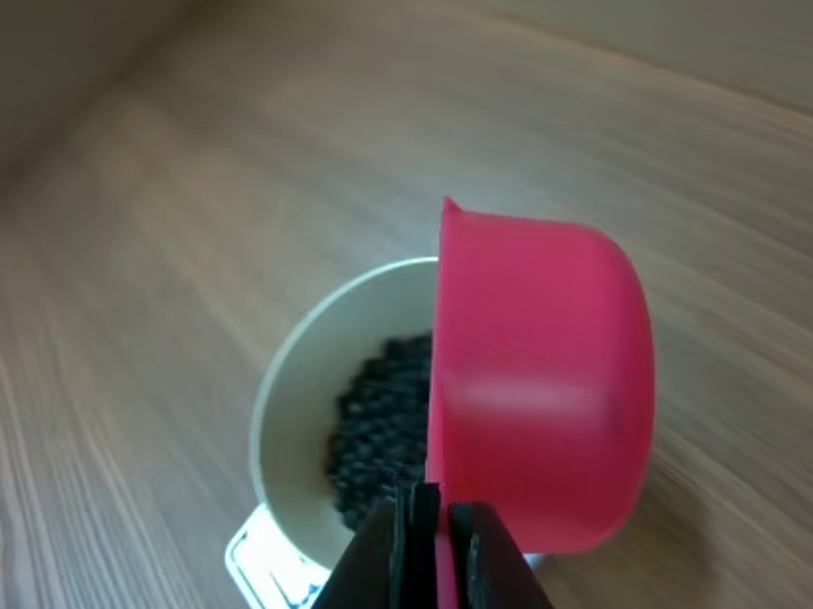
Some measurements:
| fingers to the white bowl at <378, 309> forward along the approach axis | 268 millimetres |
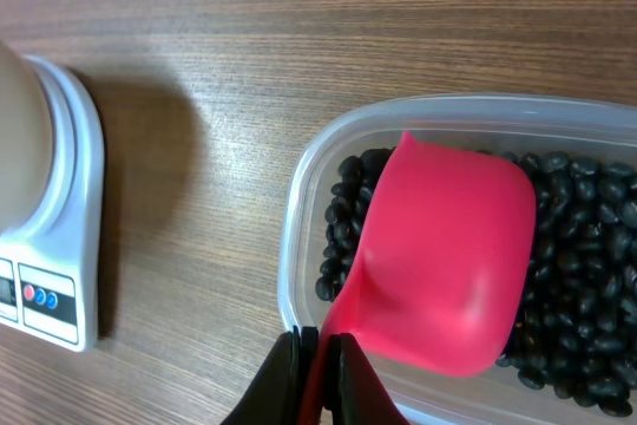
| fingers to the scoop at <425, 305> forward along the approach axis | 29 millimetres |
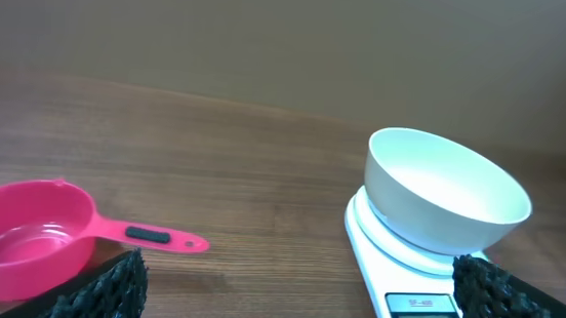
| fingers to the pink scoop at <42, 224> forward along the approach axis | 150 millimetres |
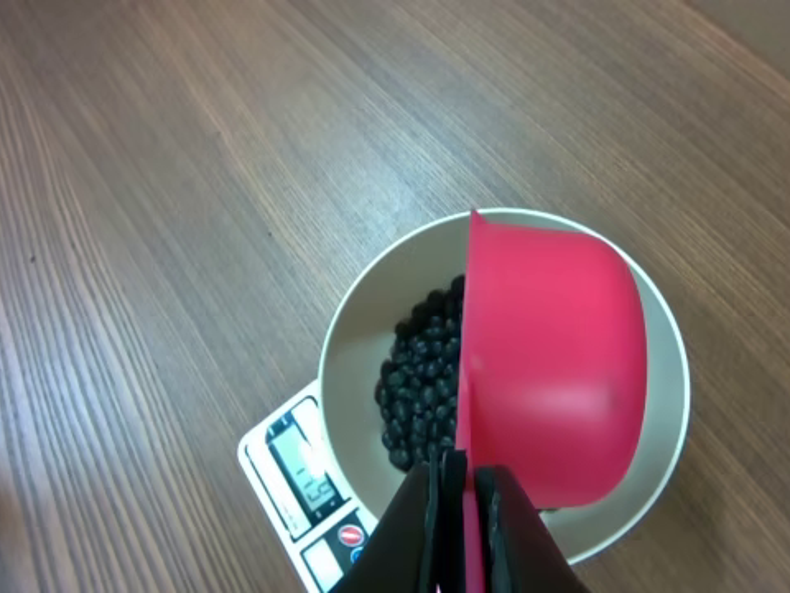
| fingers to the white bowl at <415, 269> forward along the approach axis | 196 millimetres |
